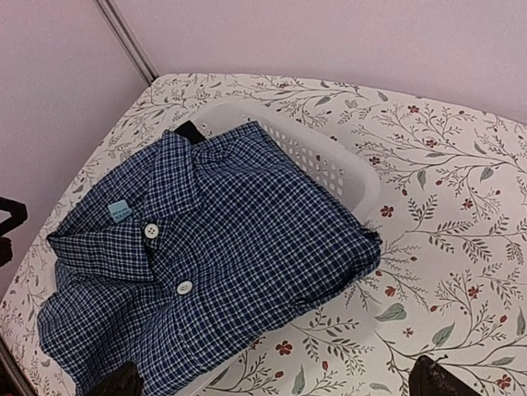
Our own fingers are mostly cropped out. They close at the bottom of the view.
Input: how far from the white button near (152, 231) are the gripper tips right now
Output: around 0.195 m
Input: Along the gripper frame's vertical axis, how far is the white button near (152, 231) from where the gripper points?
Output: down by 0.029 m
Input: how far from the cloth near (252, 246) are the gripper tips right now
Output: around 0.132 m
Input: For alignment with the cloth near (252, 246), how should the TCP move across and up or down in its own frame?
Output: left by 0.014 m and down by 0.024 m
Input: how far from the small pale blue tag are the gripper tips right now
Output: around 0.219 m
